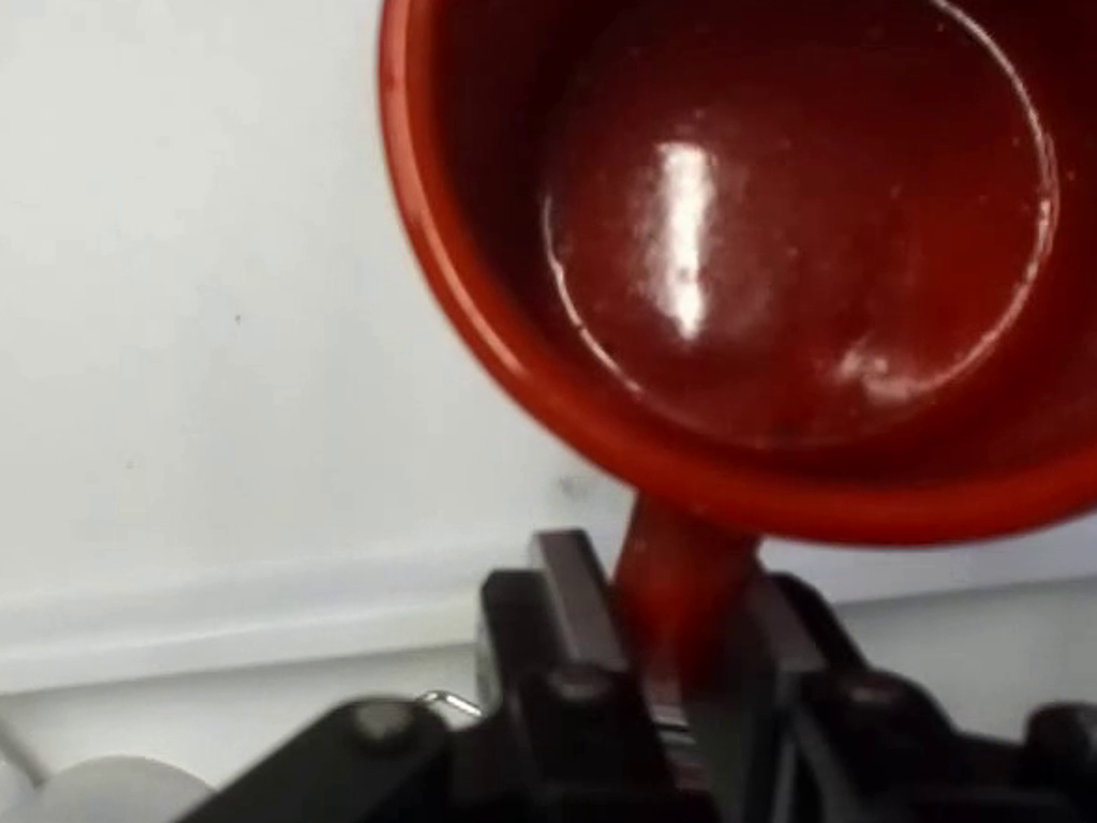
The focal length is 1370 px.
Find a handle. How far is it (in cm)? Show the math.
Position in the image: (680, 578)
Edges: (616, 577), (722, 621)
Apparent span = √((722 - 616)² + (621 - 577)²) = 115 px
True span ≈ 1.3 cm
Depth = focal length × true span / apparent span = 1370 × 1.3 / 115 = 15.5 cm
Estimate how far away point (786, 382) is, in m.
0.172
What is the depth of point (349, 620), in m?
0.310
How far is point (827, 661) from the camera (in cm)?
13.6
